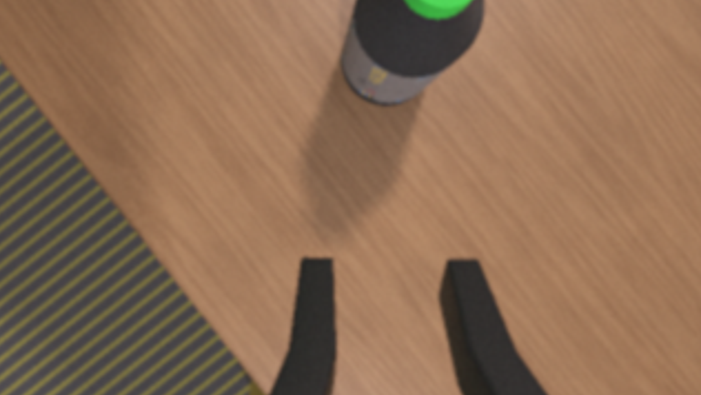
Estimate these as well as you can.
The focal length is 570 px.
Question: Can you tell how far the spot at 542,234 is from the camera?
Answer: 371 mm

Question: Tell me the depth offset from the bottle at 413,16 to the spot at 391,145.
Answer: 131 mm

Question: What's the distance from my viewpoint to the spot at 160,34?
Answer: 349 mm

